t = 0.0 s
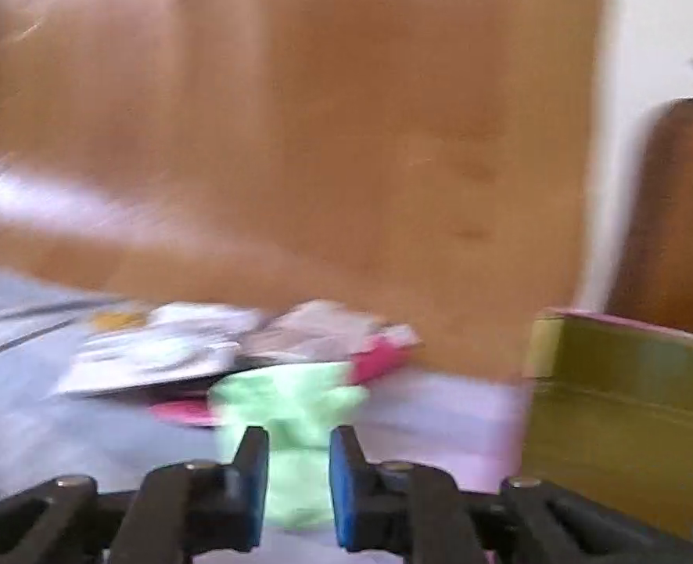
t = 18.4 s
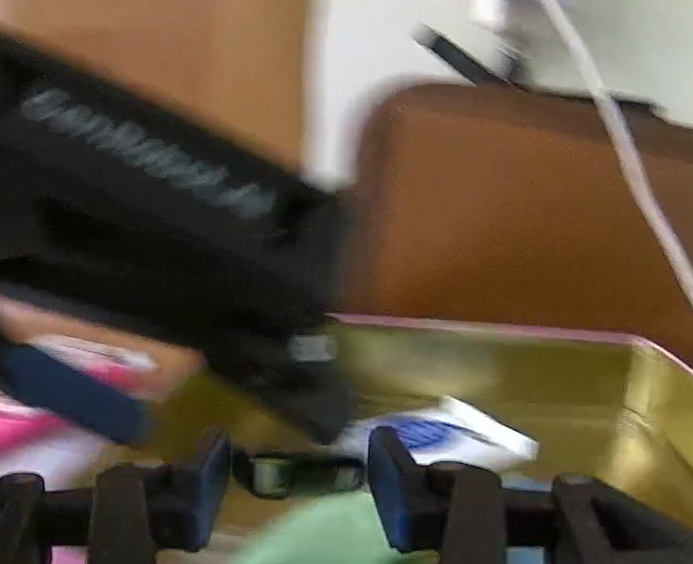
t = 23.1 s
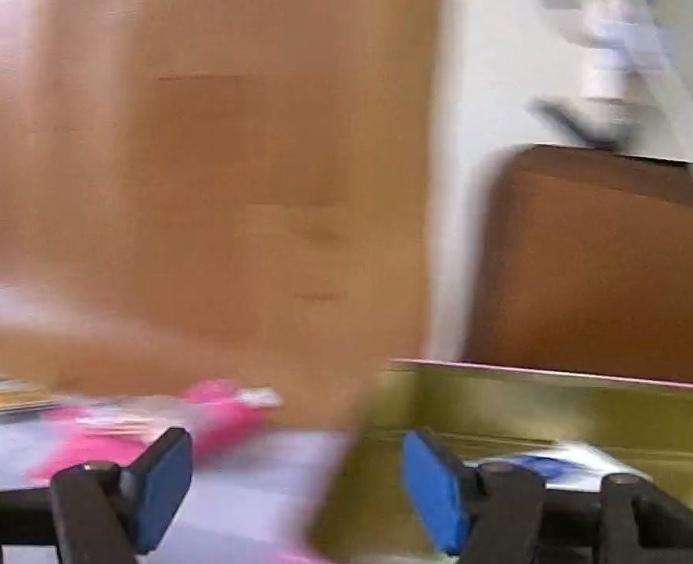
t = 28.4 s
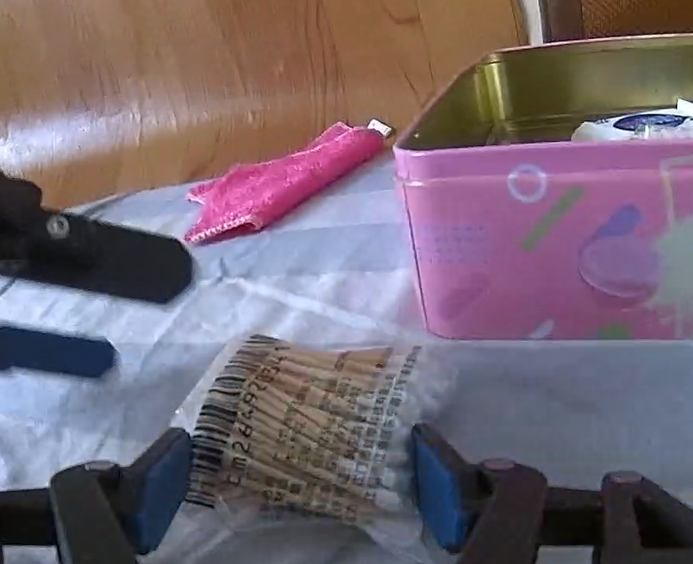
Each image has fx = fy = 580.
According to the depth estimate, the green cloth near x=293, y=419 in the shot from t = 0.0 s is 28 cm from the camera.
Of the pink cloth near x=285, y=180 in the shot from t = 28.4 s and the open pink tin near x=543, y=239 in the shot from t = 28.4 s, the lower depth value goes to the open pink tin.
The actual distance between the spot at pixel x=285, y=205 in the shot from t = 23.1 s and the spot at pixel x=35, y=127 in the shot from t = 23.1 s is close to 29 cm.
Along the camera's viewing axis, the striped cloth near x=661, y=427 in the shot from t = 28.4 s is 15 cm out.
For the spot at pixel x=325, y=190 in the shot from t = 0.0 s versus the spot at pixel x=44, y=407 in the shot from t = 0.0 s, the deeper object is the spot at pixel x=325, y=190 in the shot from t = 0.0 s.
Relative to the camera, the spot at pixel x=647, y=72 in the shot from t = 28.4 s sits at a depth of 40 cm.
